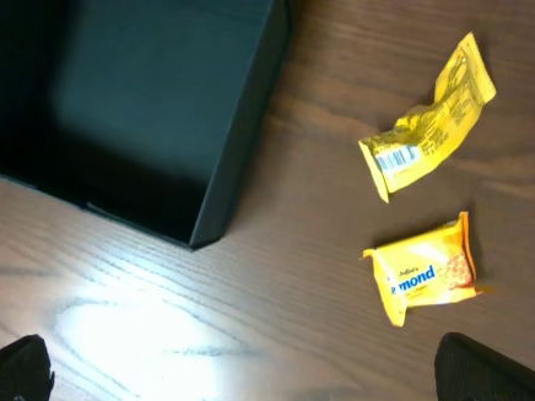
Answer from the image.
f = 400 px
Q: How far ahead of the fingertips is the yellow packet at (x=405, y=152), measured along the gripper's pointing direction? A rough figure will do.
A: 19 cm.
Q: Right or left: which way to slide the gripper toward the container at (x=119, y=86)?
A: Left.
Q: Which direction, left or right, aligns the end effector with the yellow packet at (x=405, y=152)?
A: Right.
Q: In the direction the gripper is pointing, how far off is the container at (x=119, y=86)? A rough figure will do.
A: 28 cm.
Q: Camera frame question: should the TCP go up or down to point at the container at (x=119, y=86)?
A: Up.
